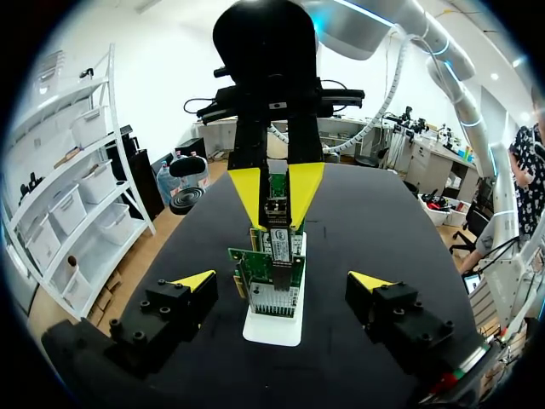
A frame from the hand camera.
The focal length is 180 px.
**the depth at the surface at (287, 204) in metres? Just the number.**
0.11

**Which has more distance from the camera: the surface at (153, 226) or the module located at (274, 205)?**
surface at (153, 226)

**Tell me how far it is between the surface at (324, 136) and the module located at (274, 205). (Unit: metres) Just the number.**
2.75

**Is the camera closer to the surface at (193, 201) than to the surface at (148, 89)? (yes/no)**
Yes.

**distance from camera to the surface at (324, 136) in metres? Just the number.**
2.54

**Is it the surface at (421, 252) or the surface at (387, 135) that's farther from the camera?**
surface at (387, 135)

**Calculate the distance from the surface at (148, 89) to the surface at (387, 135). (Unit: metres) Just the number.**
3.27

